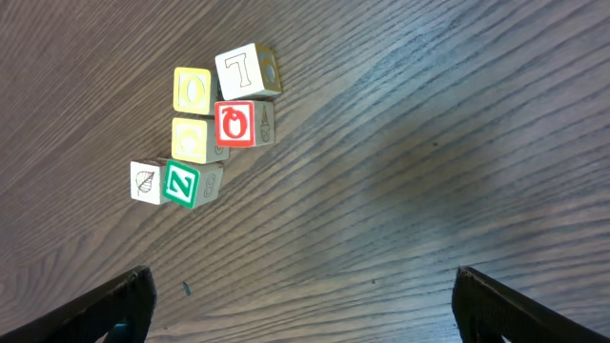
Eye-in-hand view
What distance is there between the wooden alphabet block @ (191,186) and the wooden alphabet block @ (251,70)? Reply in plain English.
Straight-line distance, the wooden alphabet block @ (191,186) to the wooden alphabet block @ (251,70): 9.3 cm.

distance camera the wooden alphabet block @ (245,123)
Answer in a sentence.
From where the picture was taken, the wooden alphabet block @ (245,123) is about 19.8 cm away.

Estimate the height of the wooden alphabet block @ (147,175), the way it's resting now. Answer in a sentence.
The wooden alphabet block @ (147,175) stands 3.1 cm high.

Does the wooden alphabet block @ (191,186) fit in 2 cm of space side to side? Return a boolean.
False

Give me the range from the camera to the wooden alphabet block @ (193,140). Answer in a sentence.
The distance from the camera to the wooden alphabet block @ (193,140) is 21.4 cm.

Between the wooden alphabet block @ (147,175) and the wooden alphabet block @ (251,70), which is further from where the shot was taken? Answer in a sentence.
Comparing the wooden alphabet block @ (251,70) with the wooden alphabet block @ (147,175), the object at greater depth is the wooden alphabet block @ (147,175).

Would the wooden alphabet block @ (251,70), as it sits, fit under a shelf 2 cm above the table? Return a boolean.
False

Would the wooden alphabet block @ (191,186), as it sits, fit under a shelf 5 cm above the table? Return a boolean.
True

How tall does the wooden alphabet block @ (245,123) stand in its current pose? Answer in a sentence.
The wooden alphabet block @ (245,123) stands 3.1 cm high.

